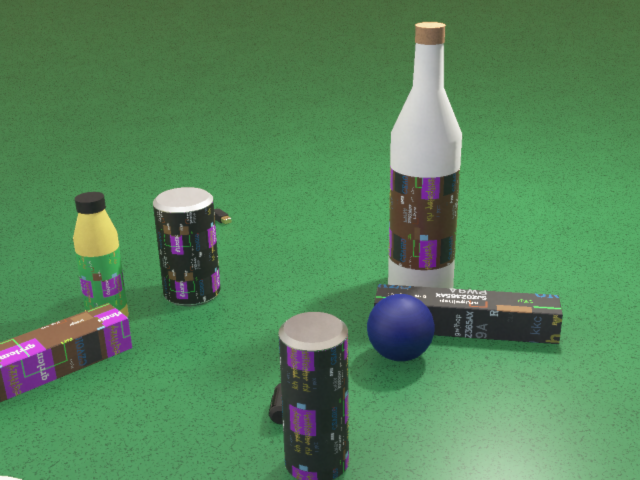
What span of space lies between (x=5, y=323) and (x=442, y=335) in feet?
1.565

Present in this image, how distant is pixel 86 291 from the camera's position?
33.97 inches

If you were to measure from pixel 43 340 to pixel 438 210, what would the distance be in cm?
42.5

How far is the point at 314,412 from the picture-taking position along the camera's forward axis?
0.615 m

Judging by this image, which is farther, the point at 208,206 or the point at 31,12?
the point at 31,12

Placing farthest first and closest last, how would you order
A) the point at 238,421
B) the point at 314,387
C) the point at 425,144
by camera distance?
the point at 425,144, the point at 238,421, the point at 314,387

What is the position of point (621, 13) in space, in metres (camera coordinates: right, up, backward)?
(0.947, 0.711, -2.533)

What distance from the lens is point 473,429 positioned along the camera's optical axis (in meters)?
0.708

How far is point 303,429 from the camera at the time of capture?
624 mm

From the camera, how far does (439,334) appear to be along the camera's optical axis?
0.846 meters

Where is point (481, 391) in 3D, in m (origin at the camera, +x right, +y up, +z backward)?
(0.152, -0.142, -0.758)

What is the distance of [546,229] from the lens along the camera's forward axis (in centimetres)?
108.3

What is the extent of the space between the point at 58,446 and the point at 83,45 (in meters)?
1.763

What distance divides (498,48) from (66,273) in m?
1.463

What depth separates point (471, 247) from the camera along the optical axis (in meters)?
1.038

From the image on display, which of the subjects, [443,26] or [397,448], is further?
[443,26]

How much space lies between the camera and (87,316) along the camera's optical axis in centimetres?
82.5
